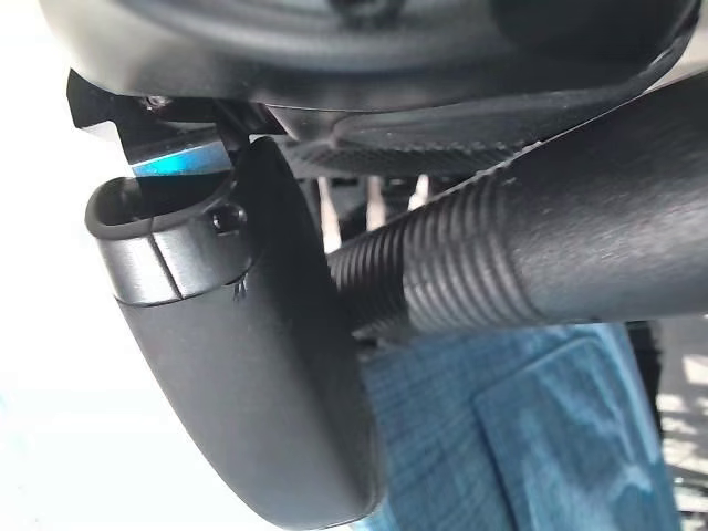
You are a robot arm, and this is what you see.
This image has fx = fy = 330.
Measure the straight-line distance from point x=220, y=283 to point x=632, y=89. Report lengths in centimeters.
8.2 cm
What's the depth of point x=365, y=268 in this frame (centimeters)?
8.5 cm
Estimate the distance from the camera to point x=632, y=89. Report lengths in centimeters.
6.0 cm
